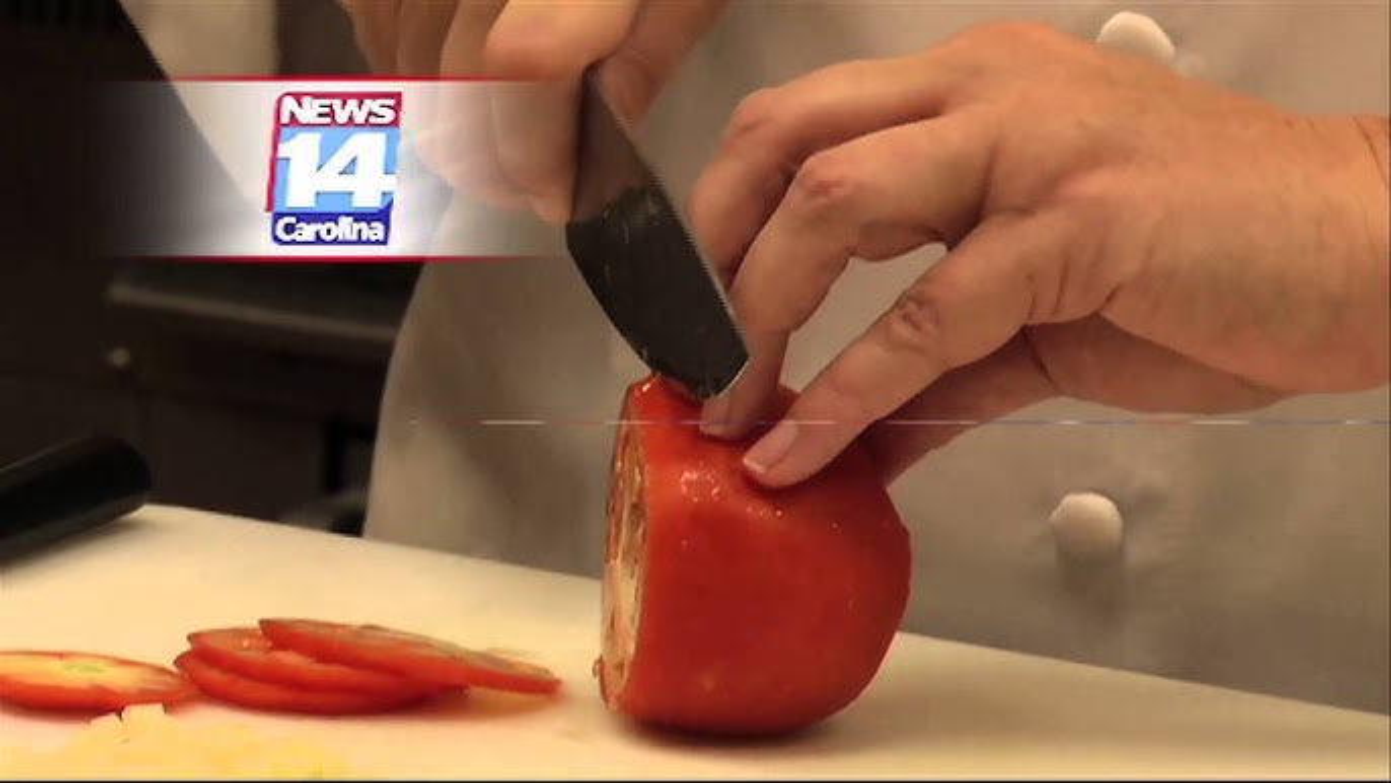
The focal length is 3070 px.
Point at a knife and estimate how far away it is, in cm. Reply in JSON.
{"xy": [647, 258], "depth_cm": 62.6}
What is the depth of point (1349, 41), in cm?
67.3
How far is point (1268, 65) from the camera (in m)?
0.676
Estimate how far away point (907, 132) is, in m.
0.595
